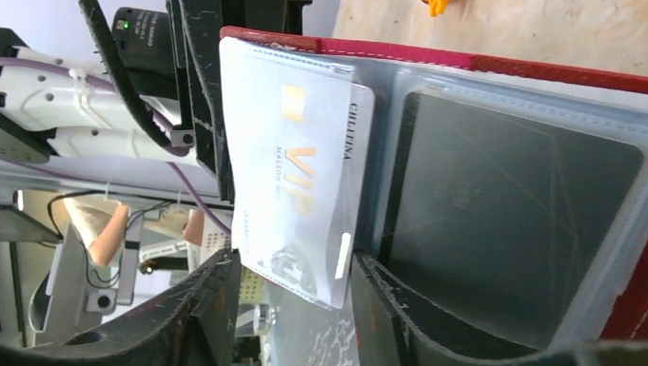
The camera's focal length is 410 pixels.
The surface at 622,117 lies at roughly 8.6 centimeters from the camera.
Measured from the camera, the farther of the surface at 372,90 and the surface at 8,55 is the surface at 8,55.
The surface at 61,299 sits 60.3 centimeters from the camera.
Of the surface at 120,180 and the surface at 608,172, the one in front from the camera's view is the surface at 608,172.
Seen from the camera, the surface at 376,217 lies at a depth of 13.4 centimeters.
